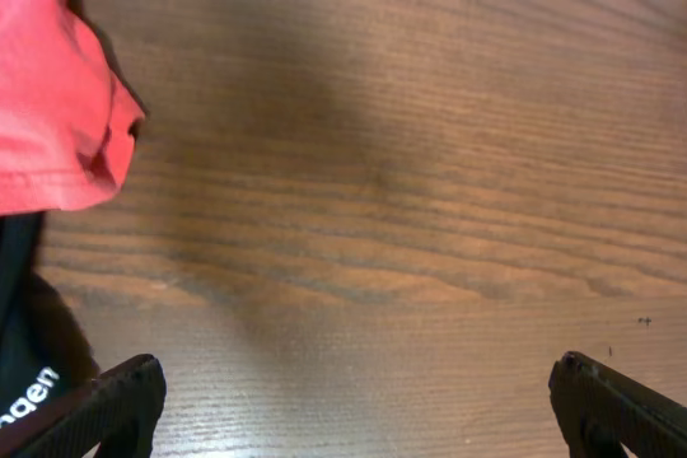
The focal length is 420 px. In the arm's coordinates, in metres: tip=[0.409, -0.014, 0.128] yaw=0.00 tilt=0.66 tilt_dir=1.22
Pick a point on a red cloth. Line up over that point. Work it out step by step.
Red cloth: at (43, 108)
Spot straight below the gripper: (292, 329)
Offset right in the image ~ -0.117 m
Offset up in the image ~ 0.099 m
Image right, in the arm's axes = (cos(yaw), sin(yaw)) = (cos(0.00), sin(0.00)) = (1.000, 0.000)
Image up, in the arm's axes = (-sin(yaw), cos(yaw)) = (0.000, 1.000)
Move = offset right * image right + offset up * image up = -0.117 * (1.000, 0.000) + 0.099 * (0.000, 1.000) = (-0.117, 0.099) m
New position = tip + move = (0.409, -0.014) + (-0.117, 0.099) = (0.292, 0.085) m
Distance to move = sqrt((-0.117)**2 + 0.099**2) = 0.153 m
Lined up already (within 0.02 m)? 0.153 >= 0.02, so no
